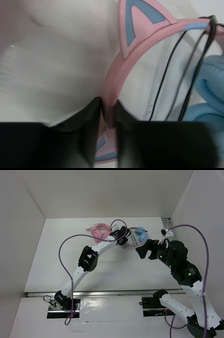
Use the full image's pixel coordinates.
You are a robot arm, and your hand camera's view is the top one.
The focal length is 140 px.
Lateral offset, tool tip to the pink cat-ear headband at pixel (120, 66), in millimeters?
Right by 13mm.
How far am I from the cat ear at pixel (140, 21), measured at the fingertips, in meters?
0.085m.
